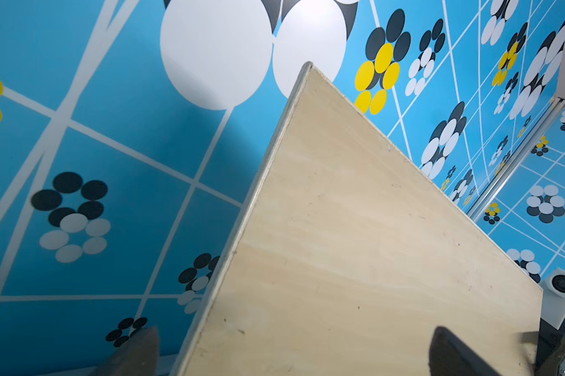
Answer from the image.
Prompt: What is the lateral distance, with direction, from the gripper tips to the plywood board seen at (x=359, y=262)? [inches] Answer in a sentence.
Response: Compared with the fingertips, the plywood board sits off to the side by 1.8 inches right.

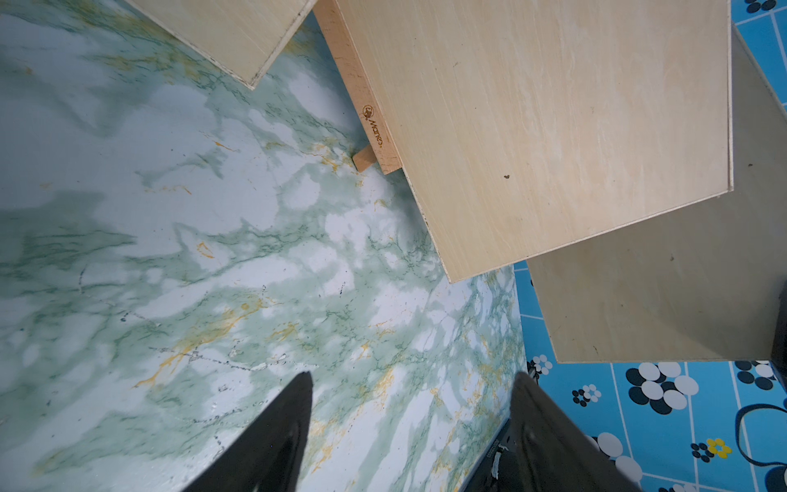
Prompt: What is the lateral distance, with direction, from the gripper tips to the plywood board seen at (x=668, y=289)? [inches] Answer in a sentence.
Response: Compared with the fingertips, the plywood board seen at (x=668, y=289) sits off to the side by 12.1 inches right.

